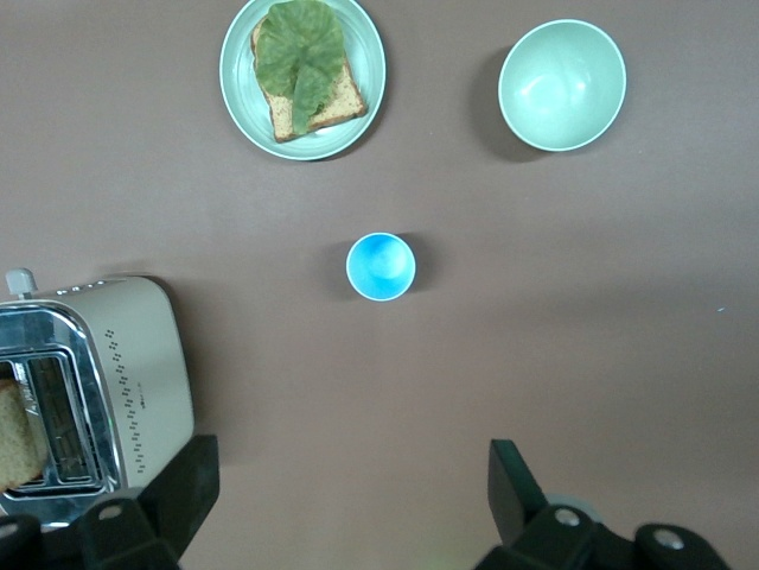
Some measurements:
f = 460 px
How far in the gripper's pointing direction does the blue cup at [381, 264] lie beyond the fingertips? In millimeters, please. 434 millimetres ahead.
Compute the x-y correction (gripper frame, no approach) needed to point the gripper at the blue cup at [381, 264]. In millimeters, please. Go 7 millimetres to the right and 58 millimetres up.
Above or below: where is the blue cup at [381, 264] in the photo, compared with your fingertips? The blue cup at [381, 264] appears above the fingertips in the photo.
